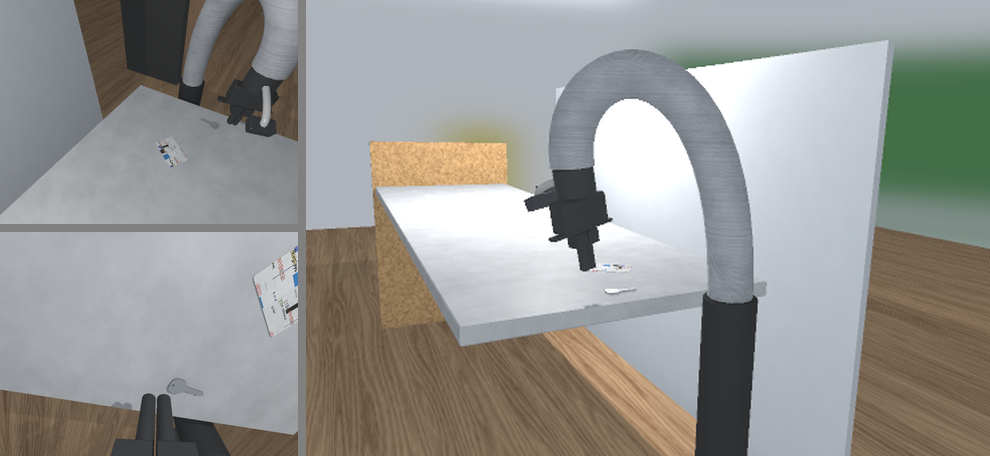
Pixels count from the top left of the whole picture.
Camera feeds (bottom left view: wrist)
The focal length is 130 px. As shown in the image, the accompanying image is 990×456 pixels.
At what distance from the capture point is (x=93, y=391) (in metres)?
0.173

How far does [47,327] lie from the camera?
135mm

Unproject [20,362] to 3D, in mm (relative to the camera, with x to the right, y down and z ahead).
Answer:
(-139, 21, 149)

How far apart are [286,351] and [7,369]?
0.347m

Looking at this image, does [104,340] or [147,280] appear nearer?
[147,280]

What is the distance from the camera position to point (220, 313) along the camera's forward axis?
144 millimetres

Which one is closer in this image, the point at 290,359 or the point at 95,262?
the point at 95,262

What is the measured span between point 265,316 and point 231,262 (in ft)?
0.256

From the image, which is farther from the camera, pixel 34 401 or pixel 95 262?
pixel 34 401

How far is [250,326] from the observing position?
0.503 ft

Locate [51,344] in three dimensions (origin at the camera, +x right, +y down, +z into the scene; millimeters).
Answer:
(-103, 0, 143)

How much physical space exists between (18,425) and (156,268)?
1570mm

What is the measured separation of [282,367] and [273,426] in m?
0.145

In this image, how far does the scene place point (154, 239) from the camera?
112 millimetres

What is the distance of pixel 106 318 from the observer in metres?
0.136

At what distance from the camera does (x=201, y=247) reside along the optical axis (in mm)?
116

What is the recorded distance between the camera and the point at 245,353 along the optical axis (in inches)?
6.69
